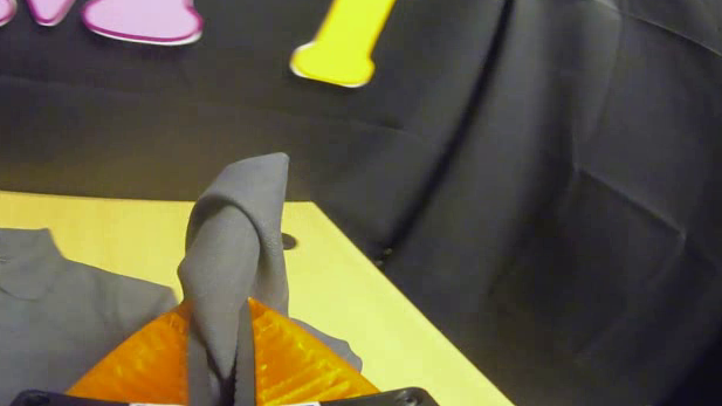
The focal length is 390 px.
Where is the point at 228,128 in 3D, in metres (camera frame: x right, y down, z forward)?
(-0.207, -0.135, 0.557)

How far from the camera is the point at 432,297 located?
0.930 meters

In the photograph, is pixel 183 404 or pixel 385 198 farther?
pixel 385 198

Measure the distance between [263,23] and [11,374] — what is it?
0.577 m

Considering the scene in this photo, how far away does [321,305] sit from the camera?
523 millimetres

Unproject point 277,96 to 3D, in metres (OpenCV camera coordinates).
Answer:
(-0.127, -0.191, 0.563)

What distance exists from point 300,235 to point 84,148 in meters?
0.408

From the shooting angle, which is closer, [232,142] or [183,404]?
[183,404]

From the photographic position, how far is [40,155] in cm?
40.2

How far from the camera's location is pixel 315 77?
575 mm

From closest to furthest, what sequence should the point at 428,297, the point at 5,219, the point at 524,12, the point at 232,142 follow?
the point at 5,219, the point at 232,142, the point at 524,12, the point at 428,297

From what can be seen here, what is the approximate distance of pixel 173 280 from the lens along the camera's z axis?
0.454m

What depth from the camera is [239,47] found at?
46.1cm

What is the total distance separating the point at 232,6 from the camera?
41.0 centimetres

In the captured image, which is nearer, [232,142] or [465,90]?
[232,142]

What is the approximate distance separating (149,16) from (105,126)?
0.654 ft

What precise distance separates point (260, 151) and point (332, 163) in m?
0.175

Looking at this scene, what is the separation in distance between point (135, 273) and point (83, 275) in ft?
0.246

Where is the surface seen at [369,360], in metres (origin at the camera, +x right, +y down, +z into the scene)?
(0.028, 0.227, 0.449)

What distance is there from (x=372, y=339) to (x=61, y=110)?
561mm

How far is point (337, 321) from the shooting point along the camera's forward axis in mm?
502

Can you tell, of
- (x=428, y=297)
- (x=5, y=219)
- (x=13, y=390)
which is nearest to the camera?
(x=13, y=390)

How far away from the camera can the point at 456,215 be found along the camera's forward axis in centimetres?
88.7
